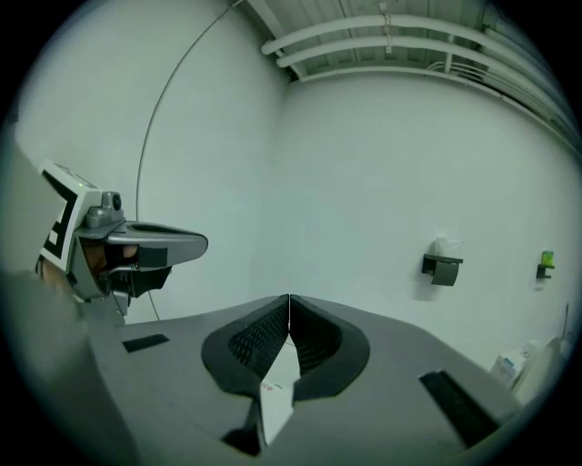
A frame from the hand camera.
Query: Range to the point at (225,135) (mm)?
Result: 624
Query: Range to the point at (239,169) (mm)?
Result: 758
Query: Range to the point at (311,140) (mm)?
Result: 861
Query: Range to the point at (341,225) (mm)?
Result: 741
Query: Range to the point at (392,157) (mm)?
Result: 628
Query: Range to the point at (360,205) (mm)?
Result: 701
